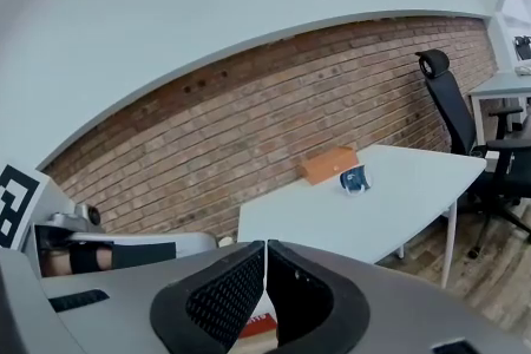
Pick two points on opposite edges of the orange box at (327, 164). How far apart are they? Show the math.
Real size ≈ 25.6 cm
Edge pixels: (303, 176), (355, 152)
Apparent size = √((355 - 303)² + (176 - 152)²) = 57 px
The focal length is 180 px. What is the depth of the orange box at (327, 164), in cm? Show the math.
Distance from the camera = focal length × real size / apparent size = 180 × 25.6 / 57 = 80.8 cm
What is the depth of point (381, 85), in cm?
87.1
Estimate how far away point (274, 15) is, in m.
0.65
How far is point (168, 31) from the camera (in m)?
0.62
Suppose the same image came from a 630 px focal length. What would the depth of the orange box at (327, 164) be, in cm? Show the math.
Distance from the camera = focal length × real size / apparent size = 630 × 25.6 / 57 = 282.9 cm
